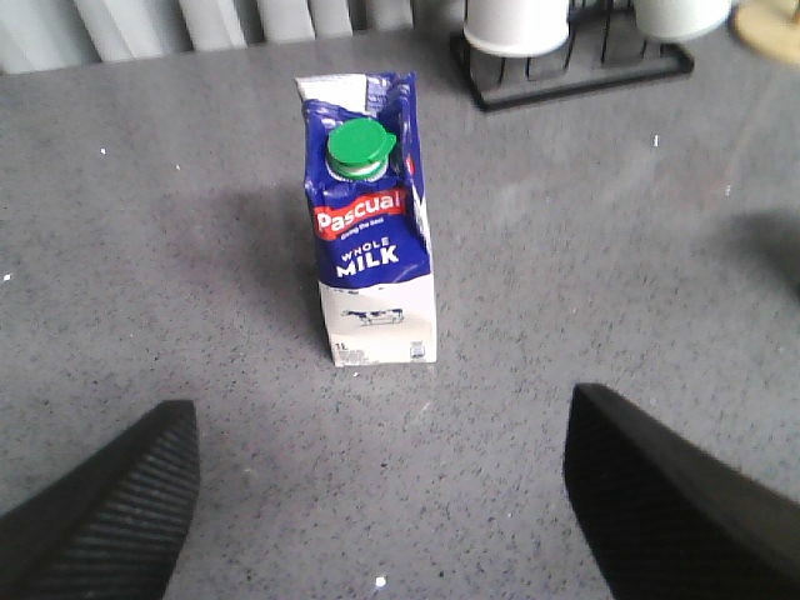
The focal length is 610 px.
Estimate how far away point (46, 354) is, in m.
0.473
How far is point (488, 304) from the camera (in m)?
0.481
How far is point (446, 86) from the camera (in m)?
0.654
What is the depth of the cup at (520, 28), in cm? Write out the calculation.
Physical size ≈ 9.3 cm
Endpoints: (464, 28), (568, 28)
Size in the image = 568 - 464 = 104 px
Distance from the camera = focal length × physical size / size in the image = 610 × 9.3 / 104 = 54.5 cm
